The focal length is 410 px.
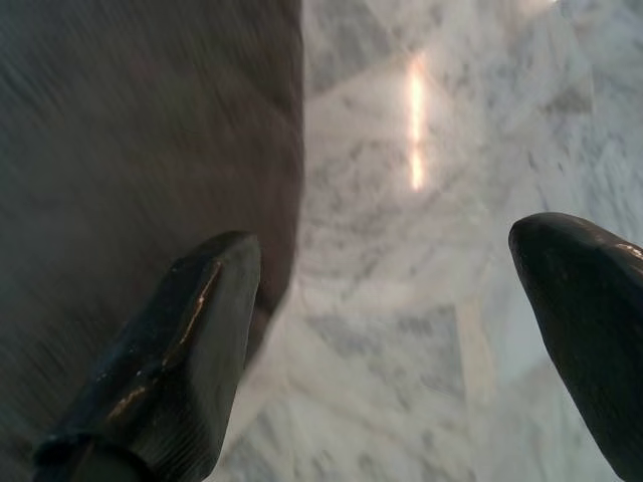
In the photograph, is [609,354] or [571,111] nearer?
[609,354]

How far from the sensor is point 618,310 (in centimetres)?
6.3

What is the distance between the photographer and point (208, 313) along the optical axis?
0.07 m

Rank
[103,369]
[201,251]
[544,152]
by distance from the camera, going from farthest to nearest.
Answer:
[544,152] → [201,251] → [103,369]

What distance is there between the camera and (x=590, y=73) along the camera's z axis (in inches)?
34.85

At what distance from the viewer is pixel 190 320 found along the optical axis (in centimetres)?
6.2

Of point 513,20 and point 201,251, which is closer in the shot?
point 201,251

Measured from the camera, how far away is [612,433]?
0.221 ft

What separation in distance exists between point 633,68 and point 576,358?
115.1 cm

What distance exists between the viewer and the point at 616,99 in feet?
2.94

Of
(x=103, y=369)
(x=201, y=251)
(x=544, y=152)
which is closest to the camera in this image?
(x=103, y=369)

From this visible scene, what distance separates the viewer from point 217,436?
0.07 m

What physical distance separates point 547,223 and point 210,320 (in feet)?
0.24

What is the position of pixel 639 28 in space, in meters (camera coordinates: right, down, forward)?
(0.752, -0.487, 0.957)

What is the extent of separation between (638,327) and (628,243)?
0.02 m

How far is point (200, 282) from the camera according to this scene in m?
0.07

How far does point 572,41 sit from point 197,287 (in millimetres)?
1086

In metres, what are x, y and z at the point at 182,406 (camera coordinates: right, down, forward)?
(-0.021, 0.026, 0.062)

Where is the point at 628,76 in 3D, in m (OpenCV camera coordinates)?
(0.696, -0.358, 0.914)

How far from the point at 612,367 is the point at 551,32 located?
1.02m

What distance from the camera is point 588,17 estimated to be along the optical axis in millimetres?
913

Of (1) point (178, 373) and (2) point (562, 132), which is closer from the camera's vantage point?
(1) point (178, 373)
